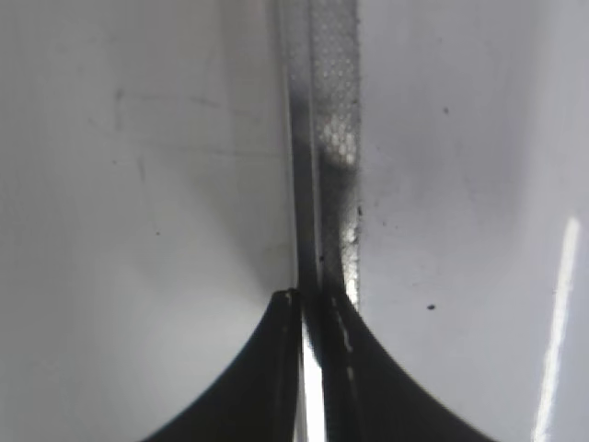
Tell me the distance between the spot at pixel x=491, y=72 and the spot at pixel x=529, y=312. (Unit: inches) Leave out the unit. 2.6
From this vantage point, how far off is the spot at pixel x=91, y=360? (Unit: inches) Leave out the unit. 5.0
Which one is more distant from the lens: the spot at pixel x=166, y=290 or the spot at pixel x=491, y=72? spot at pixel x=166, y=290
Compute the depth of the spot at pixel x=163, y=354 in camera coordinates. (Unit: inches) Leave out the unit. 5.0
Compute the depth of the spot at pixel x=529, y=312 in camera coordinates. (Unit: inches) Leave out the unit. 4.9
i need the depth for the spot at pixel x=243, y=276
(Unit: inches) Leave out the unit. 4.7
